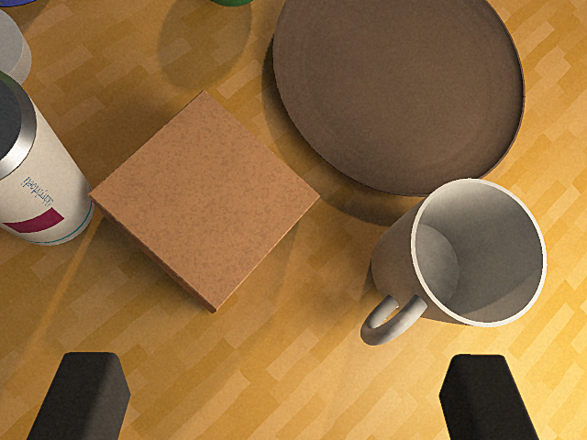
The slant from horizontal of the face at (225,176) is 0°.
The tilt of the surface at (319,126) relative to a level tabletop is 14°.
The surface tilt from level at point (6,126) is 0°.
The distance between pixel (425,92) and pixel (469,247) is 12.9 centimeters.
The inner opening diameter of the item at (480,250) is 8.0 centimeters.
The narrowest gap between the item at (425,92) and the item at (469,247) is 1.3 centimeters.
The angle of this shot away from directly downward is 17°.
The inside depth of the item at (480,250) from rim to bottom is 7.9 centimeters.
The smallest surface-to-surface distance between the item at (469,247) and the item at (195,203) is 5.2 centimeters.
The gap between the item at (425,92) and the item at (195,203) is 3.8 centimeters.
